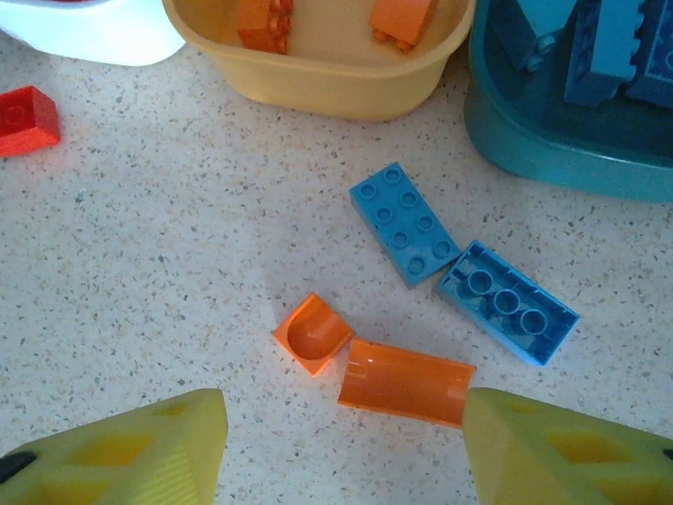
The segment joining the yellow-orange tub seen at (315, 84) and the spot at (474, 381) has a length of 7.0in.
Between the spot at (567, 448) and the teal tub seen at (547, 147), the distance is 5.8in.
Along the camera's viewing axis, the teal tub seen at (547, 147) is 7.2in out.
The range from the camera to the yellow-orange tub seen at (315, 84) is 8.4in.
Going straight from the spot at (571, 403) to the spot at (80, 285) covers 11.4in.
